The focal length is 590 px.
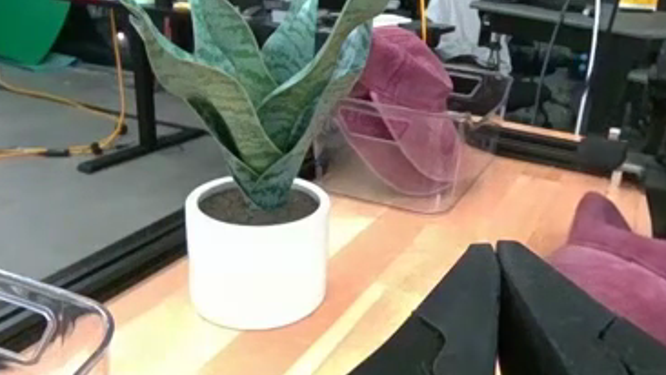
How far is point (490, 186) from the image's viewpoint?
25.59 inches

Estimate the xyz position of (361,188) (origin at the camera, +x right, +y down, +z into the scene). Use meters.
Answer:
(0.031, 0.001, 0.598)

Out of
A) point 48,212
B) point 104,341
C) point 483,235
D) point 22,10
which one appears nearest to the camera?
point 104,341

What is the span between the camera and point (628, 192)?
2.106ft

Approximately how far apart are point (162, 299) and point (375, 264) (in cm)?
16.2

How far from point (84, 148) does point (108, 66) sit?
4.619 feet

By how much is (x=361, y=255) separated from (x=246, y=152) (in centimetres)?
16.9

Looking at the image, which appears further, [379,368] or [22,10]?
[22,10]

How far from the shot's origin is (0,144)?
3.159 meters

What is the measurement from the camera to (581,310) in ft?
0.235

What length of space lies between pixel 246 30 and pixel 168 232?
0.675ft

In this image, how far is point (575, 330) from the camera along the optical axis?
2.63 inches

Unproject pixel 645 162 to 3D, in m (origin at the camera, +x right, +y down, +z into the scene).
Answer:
(0.270, -0.021, 0.474)

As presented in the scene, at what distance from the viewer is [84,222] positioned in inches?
95.17

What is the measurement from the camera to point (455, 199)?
0.588m

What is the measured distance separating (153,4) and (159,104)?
4.212 feet

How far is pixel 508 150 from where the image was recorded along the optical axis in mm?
739

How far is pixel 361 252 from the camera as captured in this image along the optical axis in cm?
51.0

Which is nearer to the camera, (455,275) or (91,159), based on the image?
(455,275)

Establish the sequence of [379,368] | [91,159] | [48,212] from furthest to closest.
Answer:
1. [91,159]
2. [48,212]
3. [379,368]

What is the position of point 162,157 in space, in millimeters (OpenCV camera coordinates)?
(-818, -151, 3083)

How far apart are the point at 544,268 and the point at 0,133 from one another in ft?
11.950
